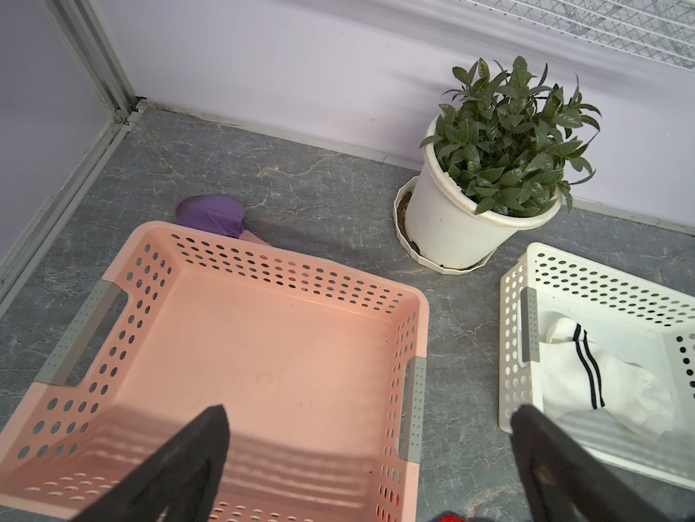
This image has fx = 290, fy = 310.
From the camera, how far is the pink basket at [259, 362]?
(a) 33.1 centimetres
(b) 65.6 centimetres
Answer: a
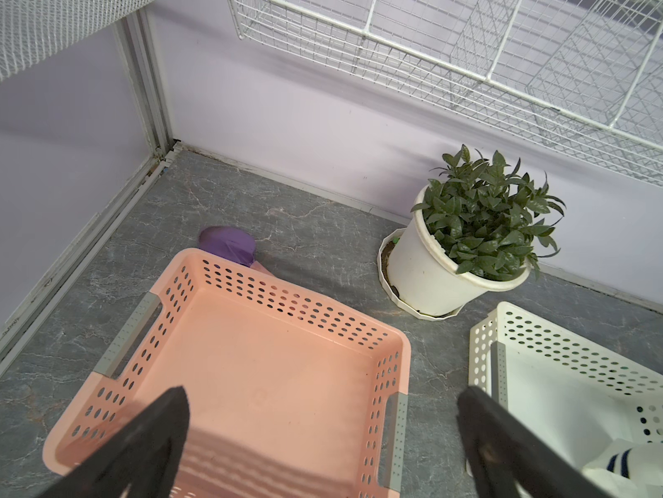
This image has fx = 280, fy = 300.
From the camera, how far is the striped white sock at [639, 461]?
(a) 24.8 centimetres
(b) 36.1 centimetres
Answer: b
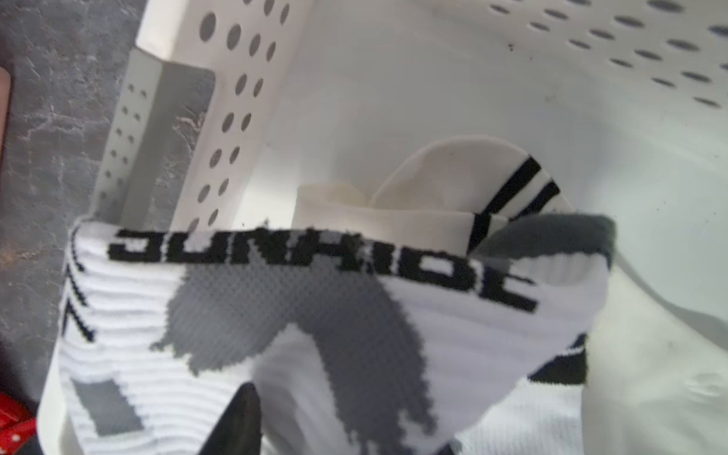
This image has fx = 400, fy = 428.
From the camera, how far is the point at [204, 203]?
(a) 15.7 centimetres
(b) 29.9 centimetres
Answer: a
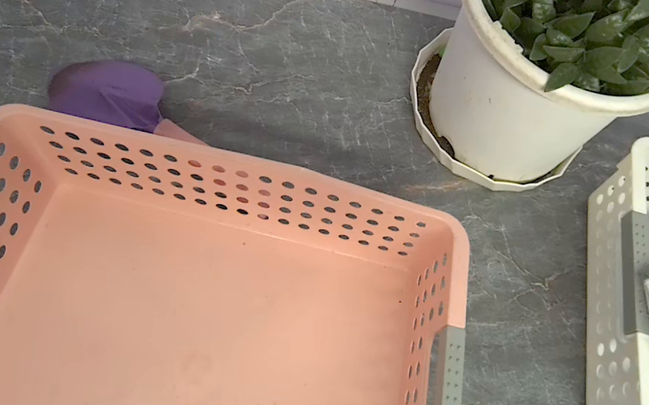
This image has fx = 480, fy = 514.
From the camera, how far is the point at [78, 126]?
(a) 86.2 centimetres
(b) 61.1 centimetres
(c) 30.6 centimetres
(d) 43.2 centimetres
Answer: c
